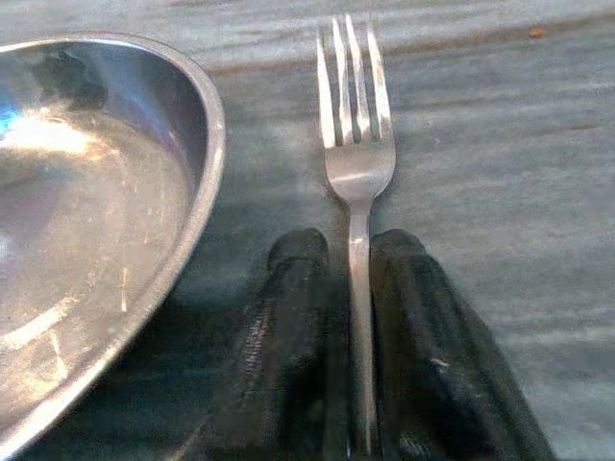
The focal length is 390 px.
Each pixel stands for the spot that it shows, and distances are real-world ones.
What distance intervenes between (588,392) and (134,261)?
10.8cm

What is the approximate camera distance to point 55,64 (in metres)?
0.136

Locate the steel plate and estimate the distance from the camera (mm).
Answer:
(97,212), 120 mm

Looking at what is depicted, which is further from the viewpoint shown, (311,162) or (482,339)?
(311,162)

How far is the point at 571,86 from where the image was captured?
0.429 ft

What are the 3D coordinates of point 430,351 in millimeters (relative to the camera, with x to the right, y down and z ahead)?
(20, 21, 63)

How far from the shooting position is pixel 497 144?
0.119 meters

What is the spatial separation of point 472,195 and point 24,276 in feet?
0.424

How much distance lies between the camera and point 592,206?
0.102 meters

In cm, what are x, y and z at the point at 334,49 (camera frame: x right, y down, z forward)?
(1.2, -7.1, 15.8)

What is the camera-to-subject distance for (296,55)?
0.160m

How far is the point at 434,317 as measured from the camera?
0.069m

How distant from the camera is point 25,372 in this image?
0.327 ft

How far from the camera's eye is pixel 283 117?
5.37 inches

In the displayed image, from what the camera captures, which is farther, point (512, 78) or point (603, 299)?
point (512, 78)

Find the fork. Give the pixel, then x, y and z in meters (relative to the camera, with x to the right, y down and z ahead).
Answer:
[355,163], at (0.015, -0.018, 0.120)

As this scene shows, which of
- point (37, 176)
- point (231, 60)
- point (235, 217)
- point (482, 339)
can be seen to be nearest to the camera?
point (482, 339)

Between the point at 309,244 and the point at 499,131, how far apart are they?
0.073 metres

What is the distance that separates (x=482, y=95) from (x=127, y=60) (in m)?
0.120
